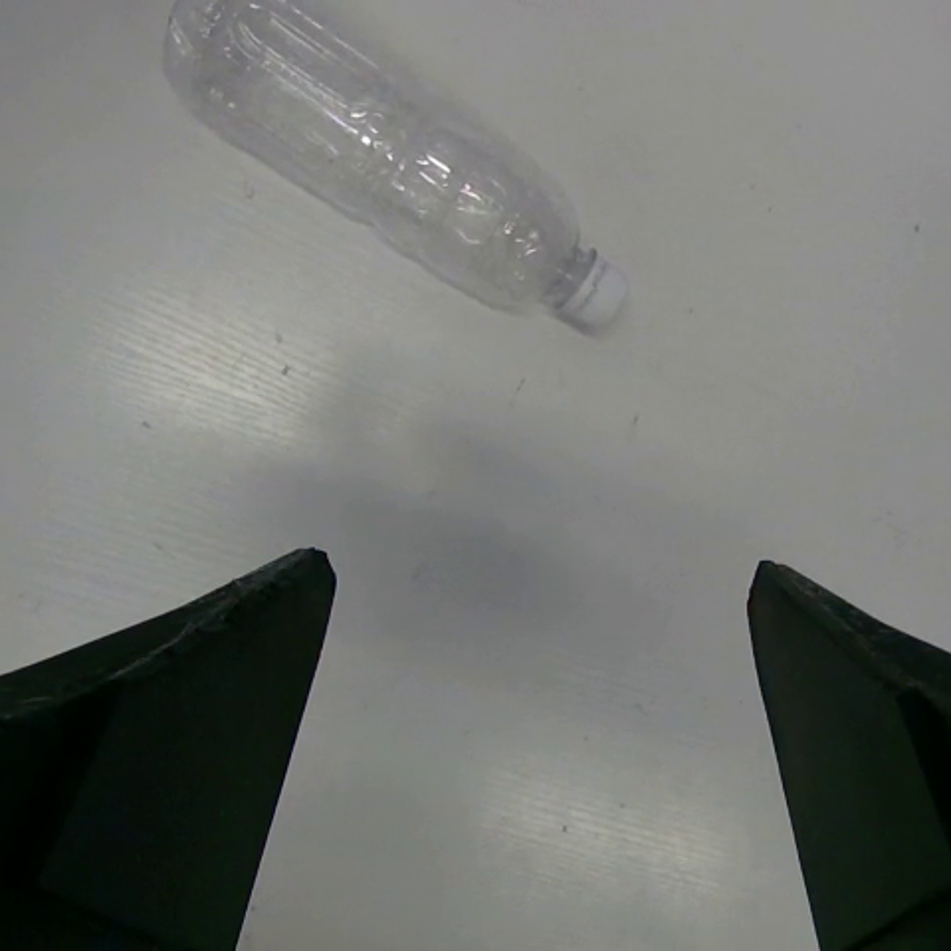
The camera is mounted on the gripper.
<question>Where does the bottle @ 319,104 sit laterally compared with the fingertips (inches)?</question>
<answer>Roughly 3.9 in to the left for the bottle @ 319,104.</answer>
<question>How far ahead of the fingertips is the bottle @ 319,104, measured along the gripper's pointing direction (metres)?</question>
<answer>I'd say 0.241 m.</answer>
